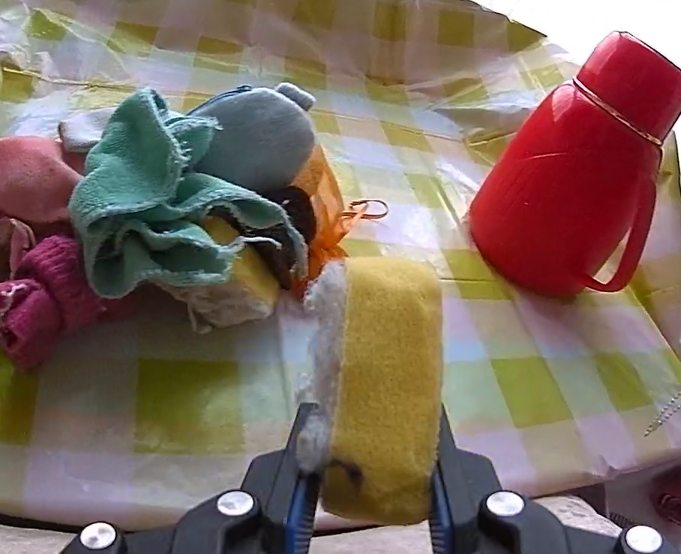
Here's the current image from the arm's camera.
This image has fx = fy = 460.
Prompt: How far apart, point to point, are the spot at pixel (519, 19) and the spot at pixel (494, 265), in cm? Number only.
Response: 47.4

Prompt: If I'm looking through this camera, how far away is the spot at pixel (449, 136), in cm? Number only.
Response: 55.4

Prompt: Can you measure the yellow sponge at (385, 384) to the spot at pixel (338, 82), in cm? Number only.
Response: 54.3

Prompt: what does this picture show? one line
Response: A robot gripper holding a yellow and white spongy block above a checked tablecloth, with a heap of cloth items on the left and a red flask on the right.

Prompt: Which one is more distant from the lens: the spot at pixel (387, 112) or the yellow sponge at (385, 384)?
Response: spot at pixel (387, 112)

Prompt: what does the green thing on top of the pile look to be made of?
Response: Soft, fuzzy cloth

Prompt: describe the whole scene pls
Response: A gripper is holding a yellow block with a fuzzy whitish side over a surface with a checked cover. To the left is a pile of soft items, including a green cloth, a greyish-blue zipped pouch, something orange and sheer, and some pink fabric. A red jug with a handle is on the right.

